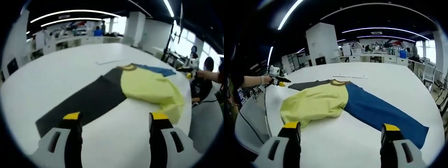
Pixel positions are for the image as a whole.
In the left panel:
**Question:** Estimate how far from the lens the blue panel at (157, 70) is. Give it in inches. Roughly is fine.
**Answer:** 19in.

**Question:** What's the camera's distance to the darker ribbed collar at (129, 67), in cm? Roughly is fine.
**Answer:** The depth is 42cm.

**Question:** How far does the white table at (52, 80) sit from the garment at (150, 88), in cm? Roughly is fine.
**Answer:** About 45cm, straight-line.

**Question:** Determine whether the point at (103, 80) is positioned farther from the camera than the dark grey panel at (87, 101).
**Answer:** Yes

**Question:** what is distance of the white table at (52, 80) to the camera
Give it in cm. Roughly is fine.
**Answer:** It's roughly 25cm from the lens.

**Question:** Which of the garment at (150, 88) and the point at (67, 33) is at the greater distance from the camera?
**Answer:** The point at (67, 33), it's more distant.

